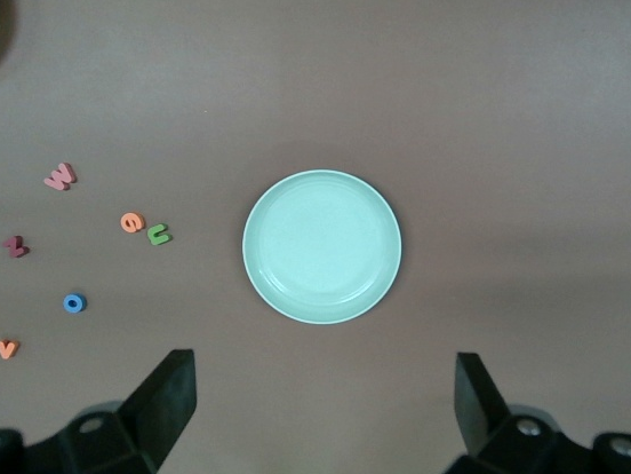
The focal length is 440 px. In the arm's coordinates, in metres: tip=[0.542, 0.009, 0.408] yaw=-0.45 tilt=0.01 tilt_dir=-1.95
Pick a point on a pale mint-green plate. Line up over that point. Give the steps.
Pale mint-green plate: at (321, 234)
Spot straight below the gripper: (346, 209)
Error right in the image ≈ -0.032 m
Error up in the image ≈ -0.032 m
Image right, in the arm's axes = (cos(yaw), sin(yaw)) = (cos(-0.45), sin(-0.45)) = (0.900, -0.435)
Image up, in the arm's axes = (-sin(yaw), cos(yaw)) = (0.435, 0.900)
Move = error right × image right + error up × image up = -0.032 × (0.900, -0.435) + (-0.032) × (0.435, 0.900) = (-0.043, -0.015) m
Goal = tip + move = (0.542, 0.009) + (-0.043, -0.015) = (0.499, -0.006) m
Length of the move = √((-0.043)² + (-0.015)²) = 0.046 m
Lined up before moving (within 0.02 m)? 0.046 ≥ 0.02, so no
